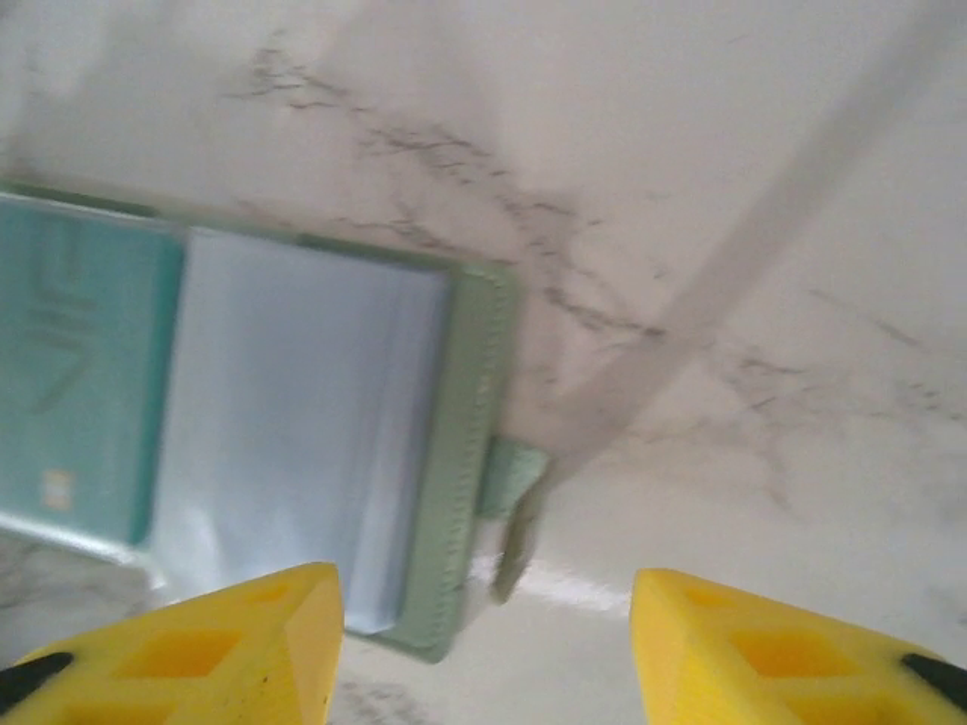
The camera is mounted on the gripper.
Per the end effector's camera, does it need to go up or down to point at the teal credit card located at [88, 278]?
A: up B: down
A
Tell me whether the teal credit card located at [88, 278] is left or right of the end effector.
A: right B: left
B
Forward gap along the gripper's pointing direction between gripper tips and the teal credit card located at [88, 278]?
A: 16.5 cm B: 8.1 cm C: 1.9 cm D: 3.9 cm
B
